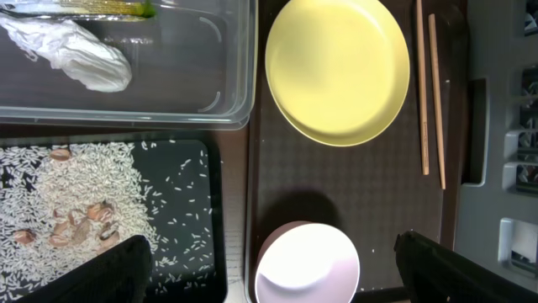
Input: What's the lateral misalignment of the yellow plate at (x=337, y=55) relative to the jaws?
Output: It's 0.081 m right.
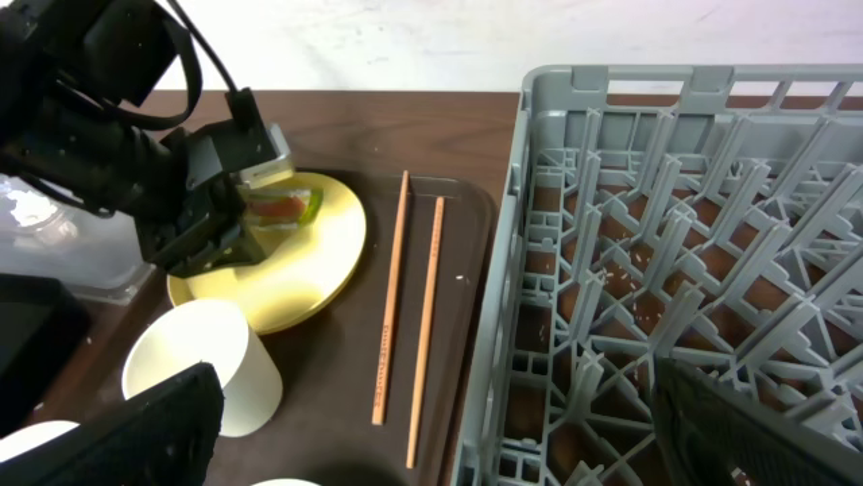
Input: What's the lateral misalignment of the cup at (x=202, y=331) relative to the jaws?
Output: It's 0.149 m left.
